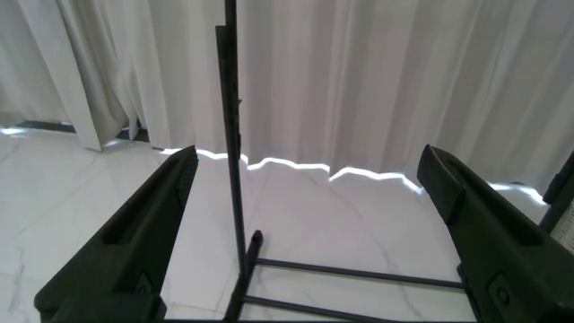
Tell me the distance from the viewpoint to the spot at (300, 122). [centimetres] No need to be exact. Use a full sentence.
The distance between the lens and the spot at (300, 122) is 143 cm.
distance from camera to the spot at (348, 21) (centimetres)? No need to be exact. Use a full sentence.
Relative to the camera, the spot at (348, 21) sits at a depth of 115 cm.
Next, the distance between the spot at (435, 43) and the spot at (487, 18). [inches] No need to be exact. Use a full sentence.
The spot at (435, 43) and the spot at (487, 18) are 7 in apart.
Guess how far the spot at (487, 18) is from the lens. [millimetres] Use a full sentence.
The spot at (487, 18) is at a depth of 1067 mm.
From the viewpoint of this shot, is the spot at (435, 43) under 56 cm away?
No
